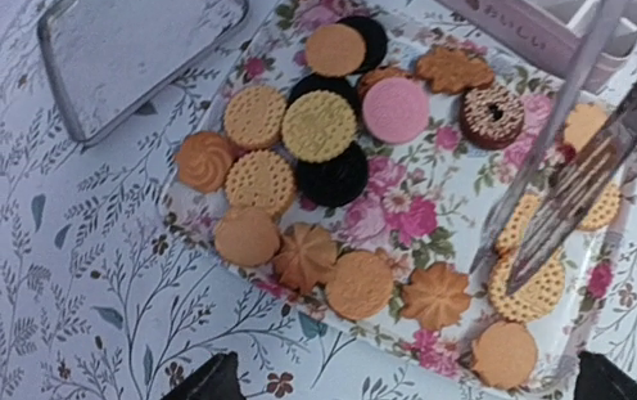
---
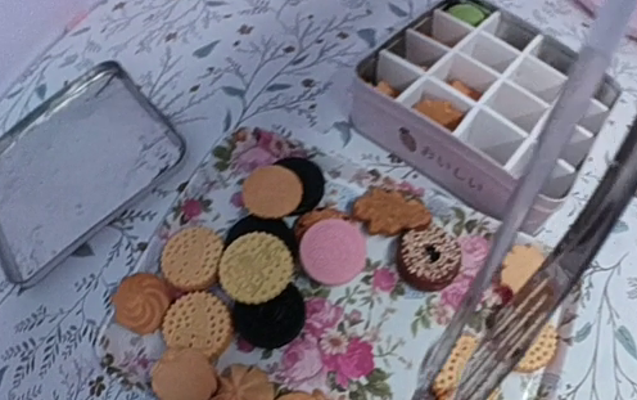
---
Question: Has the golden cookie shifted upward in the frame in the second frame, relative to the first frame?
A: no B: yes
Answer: A

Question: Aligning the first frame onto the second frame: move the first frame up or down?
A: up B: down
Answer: B

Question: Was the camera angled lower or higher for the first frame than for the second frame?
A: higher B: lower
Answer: B

